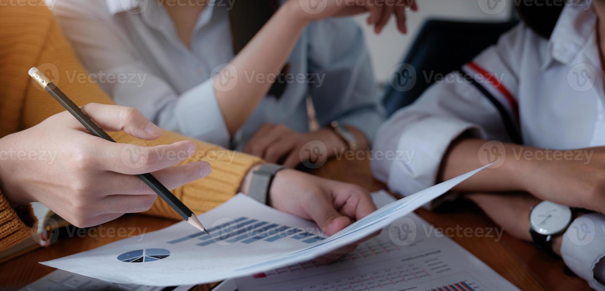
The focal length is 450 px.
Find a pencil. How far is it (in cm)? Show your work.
Position in the image: (107, 137)
Opposite edges: (30, 69), (206, 233)
Size in the image = √((206 - 30)² + (233 - 69)²) = 241 px
Real size ≈ 16.3 cm
Distance from the camera = focal length · real size / size in the image = 450 · 16.3 / 241 = 30.4 cm
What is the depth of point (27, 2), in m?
0.408
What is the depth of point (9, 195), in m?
0.327
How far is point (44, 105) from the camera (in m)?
0.387
